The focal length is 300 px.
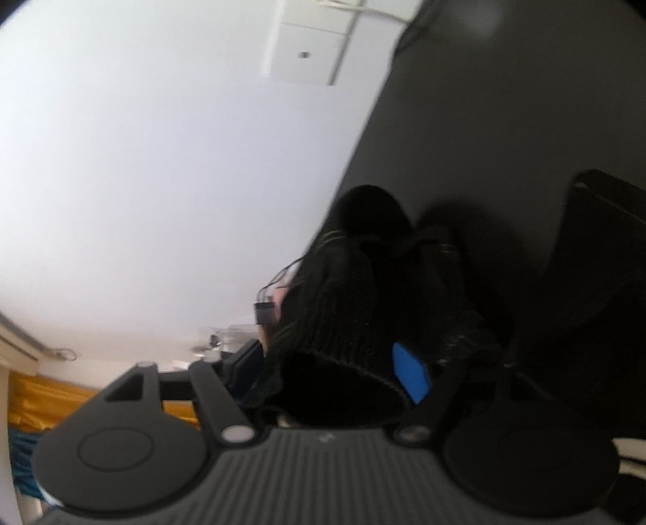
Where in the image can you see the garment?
(343,306)

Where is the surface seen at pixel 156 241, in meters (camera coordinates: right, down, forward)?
(-0.388, -0.065, 0.595)

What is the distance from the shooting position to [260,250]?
69.4 cm

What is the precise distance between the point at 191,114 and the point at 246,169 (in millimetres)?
143

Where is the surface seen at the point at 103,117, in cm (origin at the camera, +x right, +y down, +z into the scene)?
(-33.9, -23.1, 31.0)

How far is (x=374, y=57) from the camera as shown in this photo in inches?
12.33

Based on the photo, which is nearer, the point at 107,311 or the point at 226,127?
the point at 226,127

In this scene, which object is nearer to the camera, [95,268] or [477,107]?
[477,107]

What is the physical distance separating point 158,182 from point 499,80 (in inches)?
20.76

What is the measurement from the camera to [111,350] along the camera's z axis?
3.753 ft

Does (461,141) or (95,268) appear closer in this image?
(461,141)

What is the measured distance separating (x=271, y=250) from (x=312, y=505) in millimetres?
681

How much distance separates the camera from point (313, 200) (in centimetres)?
56.9

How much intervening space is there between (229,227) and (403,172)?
42.2 centimetres

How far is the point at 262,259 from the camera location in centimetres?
72.6

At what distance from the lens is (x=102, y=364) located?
127.9 cm

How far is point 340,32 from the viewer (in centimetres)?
27.6

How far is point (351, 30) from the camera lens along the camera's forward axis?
274 mm
